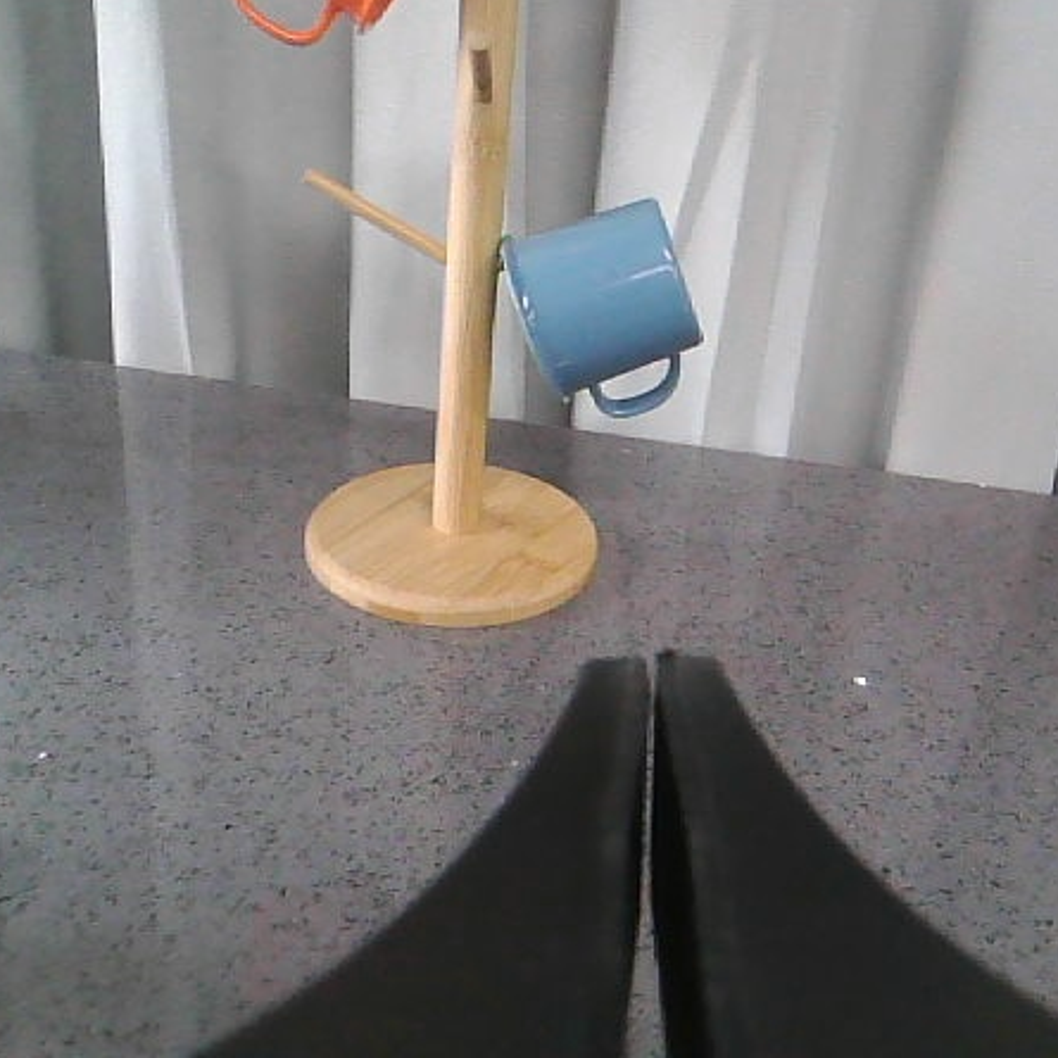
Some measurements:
* **width of the cup located at (597, 286):** 6.6 centimeters.
* **d(the wooden mug tree located at (455, 540), the cup located at (597, 286)):** 13.9 centimeters.
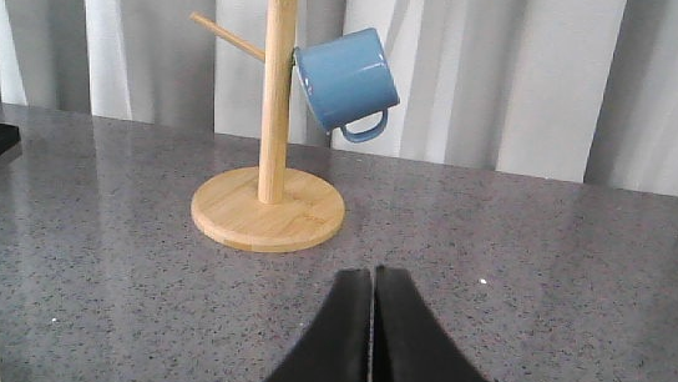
* **d(the cup located at (344, 73), the wooden mug tree located at (269, 207)):** 14.0 centimeters.
